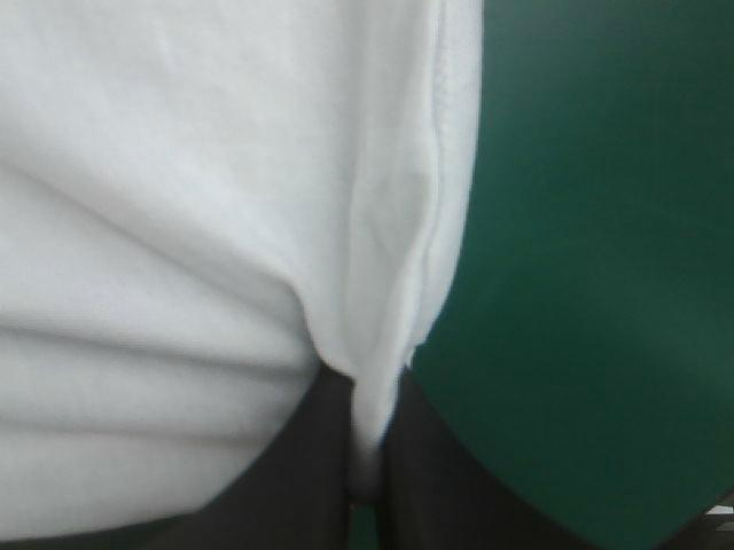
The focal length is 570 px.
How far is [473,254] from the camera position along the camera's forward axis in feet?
0.424

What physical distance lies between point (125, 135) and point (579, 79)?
3.72 inches

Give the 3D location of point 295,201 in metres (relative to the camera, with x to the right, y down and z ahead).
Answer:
(-0.014, -0.010, 0.119)

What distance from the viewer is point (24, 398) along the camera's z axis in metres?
0.116

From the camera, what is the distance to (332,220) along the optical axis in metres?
0.121

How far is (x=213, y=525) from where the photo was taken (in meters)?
0.063

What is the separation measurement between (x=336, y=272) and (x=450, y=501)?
0.197 feet

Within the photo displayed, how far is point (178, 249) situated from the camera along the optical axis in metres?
0.112

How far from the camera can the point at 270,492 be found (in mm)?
70

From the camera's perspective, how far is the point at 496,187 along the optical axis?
126 mm

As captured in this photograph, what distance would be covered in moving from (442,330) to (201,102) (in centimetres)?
7.2

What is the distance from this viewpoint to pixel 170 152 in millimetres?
111

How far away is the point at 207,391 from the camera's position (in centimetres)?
12.2

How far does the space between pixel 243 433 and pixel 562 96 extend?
0.102 metres

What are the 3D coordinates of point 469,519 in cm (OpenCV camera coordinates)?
(1.2, 3.1, 6.4)

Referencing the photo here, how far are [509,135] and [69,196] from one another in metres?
0.090

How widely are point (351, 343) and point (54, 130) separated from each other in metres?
0.069

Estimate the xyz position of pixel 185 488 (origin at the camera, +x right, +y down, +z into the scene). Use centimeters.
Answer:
(-3.9, 5.4, 12.7)
